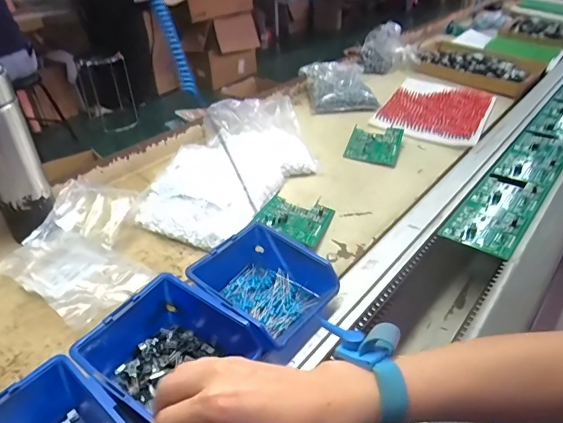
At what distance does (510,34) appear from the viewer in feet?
4.079

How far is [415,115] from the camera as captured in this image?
36.18 inches

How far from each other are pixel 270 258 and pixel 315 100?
536mm

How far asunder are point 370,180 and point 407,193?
67mm

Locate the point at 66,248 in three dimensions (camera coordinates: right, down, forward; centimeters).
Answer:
(-26.9, 4.7, 52.8)

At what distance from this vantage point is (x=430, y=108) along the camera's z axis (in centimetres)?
94.1

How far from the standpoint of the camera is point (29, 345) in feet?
1.430

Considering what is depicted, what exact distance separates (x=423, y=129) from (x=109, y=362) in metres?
0.713

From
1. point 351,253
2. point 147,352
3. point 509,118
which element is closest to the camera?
point 147,352

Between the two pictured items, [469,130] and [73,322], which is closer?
[73,322]

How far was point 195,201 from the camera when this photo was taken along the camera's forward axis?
0.592 meters

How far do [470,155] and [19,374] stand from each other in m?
0.732

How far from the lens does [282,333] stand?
0.446m

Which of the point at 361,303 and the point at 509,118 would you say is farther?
the point at 509,118

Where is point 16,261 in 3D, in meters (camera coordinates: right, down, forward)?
(-0.316, 0.060, 0.500)

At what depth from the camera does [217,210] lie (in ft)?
1.902

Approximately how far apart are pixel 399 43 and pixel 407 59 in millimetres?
57

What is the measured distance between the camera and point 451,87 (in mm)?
1001

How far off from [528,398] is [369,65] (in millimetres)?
1021

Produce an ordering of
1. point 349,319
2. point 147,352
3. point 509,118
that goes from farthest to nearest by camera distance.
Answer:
1. point 509,118
2. point 349,319
3. point 147,352

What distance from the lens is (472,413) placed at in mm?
290

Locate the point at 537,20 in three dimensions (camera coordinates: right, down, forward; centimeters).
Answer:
(69.0, -51.6, 113.3)

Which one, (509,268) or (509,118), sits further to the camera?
(509,118)
